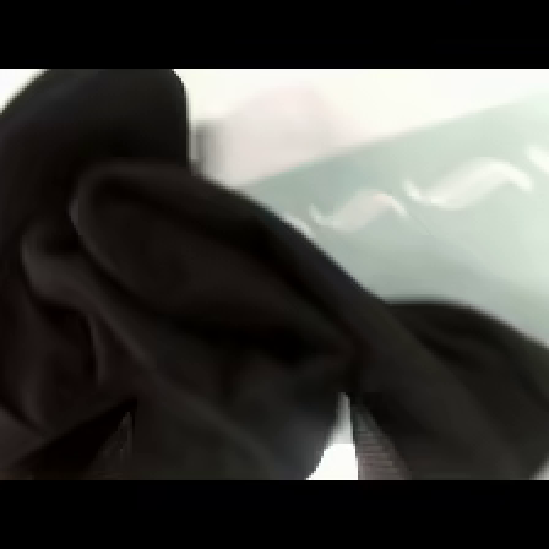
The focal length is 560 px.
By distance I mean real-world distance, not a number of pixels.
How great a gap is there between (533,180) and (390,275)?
0.051m

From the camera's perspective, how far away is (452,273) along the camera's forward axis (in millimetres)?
175

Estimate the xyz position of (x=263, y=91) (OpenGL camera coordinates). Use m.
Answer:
(0.008, 0.072, -0.189)

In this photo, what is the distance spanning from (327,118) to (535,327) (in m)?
0.090

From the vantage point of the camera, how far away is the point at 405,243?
180mm

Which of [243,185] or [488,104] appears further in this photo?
[243,185]

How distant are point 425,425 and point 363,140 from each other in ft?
0.290

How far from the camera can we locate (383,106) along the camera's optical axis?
0.549ft

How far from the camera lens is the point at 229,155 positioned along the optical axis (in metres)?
0.207

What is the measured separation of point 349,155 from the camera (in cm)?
17.9

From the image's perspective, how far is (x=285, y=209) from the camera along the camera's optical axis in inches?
7.91

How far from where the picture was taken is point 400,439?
156mm

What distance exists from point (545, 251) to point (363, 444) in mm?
78

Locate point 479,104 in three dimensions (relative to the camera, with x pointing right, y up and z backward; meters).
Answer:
(0.065, 0.054, -0.152)

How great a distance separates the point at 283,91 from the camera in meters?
0.185

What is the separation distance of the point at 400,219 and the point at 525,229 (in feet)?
0.117

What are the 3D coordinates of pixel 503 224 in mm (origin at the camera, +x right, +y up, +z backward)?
(75, 23, -160)

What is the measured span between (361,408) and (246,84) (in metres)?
0.115

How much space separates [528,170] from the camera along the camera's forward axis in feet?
0.497
